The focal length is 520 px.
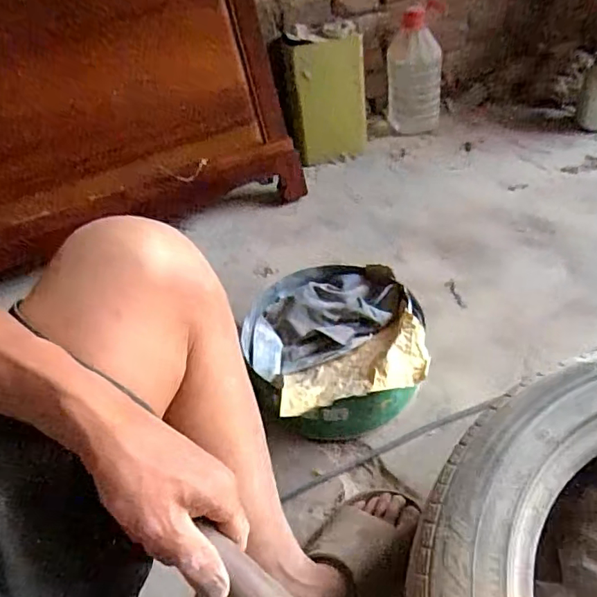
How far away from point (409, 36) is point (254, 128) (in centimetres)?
44.7

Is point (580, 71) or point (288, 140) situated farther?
point (580, 71)

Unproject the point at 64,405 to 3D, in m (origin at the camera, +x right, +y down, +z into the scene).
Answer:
(-0.133, 0.062, 0.303)

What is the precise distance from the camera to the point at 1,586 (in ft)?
1.063

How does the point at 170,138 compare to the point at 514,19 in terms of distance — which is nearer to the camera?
the point at 170,138

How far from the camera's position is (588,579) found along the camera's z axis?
20.31 inches

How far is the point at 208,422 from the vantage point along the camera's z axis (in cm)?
41.5

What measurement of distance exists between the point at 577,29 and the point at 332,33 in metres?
0.566

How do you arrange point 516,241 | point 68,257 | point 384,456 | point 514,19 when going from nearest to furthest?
point 68,257 → point 384,456 → point 516,241 → point 514,19

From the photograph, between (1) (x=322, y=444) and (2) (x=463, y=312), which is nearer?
(1) (x=322, y=444)

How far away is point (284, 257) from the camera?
1.022 meters

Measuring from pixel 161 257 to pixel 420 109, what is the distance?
1070 mm

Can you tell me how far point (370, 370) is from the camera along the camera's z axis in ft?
2.175

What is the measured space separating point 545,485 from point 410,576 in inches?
6.18

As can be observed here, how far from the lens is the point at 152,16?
3.128 ft

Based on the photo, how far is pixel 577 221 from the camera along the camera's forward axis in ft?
3.256

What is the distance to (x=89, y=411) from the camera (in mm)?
303

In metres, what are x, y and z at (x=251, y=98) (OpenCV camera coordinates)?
(-0.087, -0.382, 1.060)

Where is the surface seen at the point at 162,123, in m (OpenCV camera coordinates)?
(-0.254, -0.326, 1.044)

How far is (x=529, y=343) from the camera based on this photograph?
32.05 inches

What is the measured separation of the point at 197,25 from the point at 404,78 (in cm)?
52.1

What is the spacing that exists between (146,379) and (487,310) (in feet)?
2.124

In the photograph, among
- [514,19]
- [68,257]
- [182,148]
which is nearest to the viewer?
[68,257]
